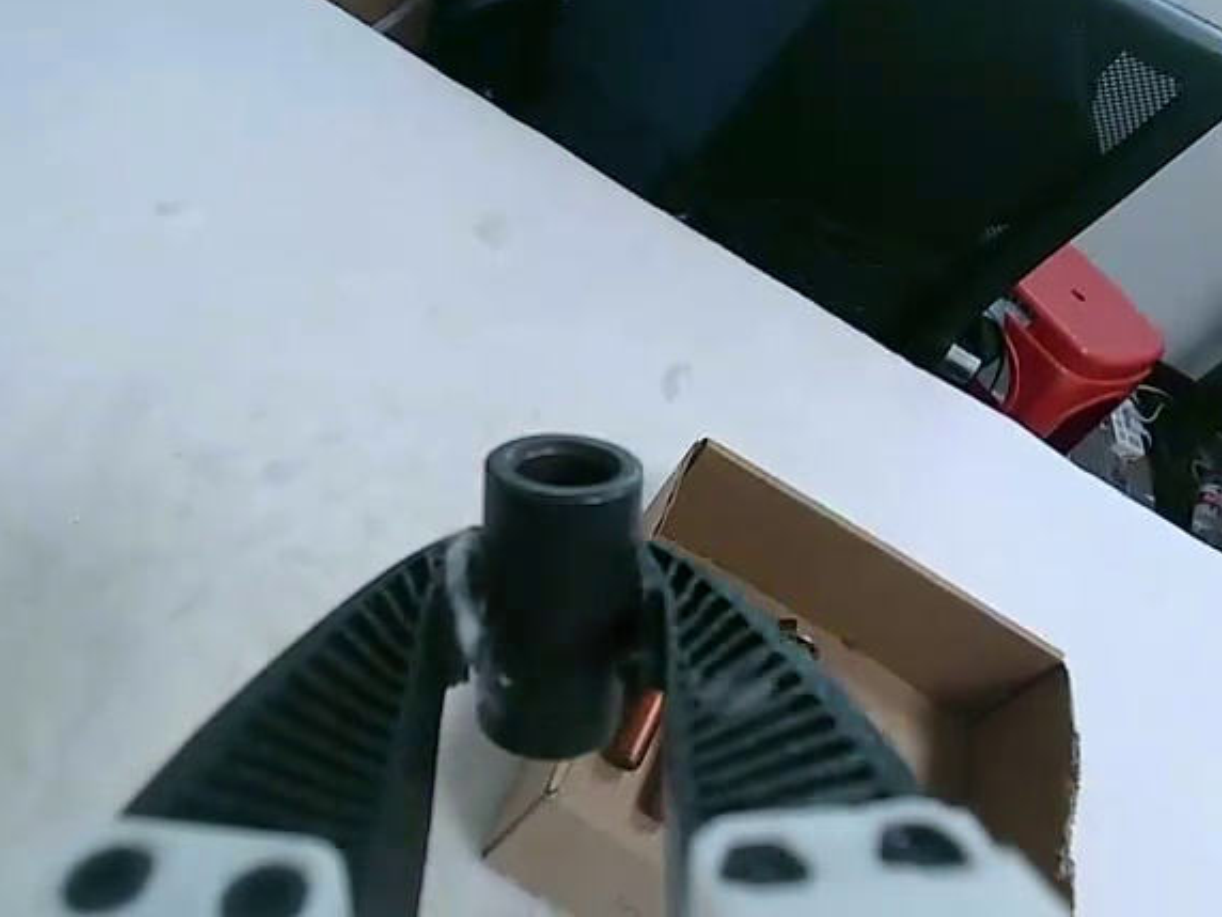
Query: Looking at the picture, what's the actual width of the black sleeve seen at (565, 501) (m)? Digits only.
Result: 0.024
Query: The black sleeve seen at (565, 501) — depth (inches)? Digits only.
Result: 4.5
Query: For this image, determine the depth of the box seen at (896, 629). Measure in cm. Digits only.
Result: 36.6
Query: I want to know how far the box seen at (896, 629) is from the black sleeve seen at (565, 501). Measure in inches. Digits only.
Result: 11.3
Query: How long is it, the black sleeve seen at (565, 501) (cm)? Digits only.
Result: 4.3
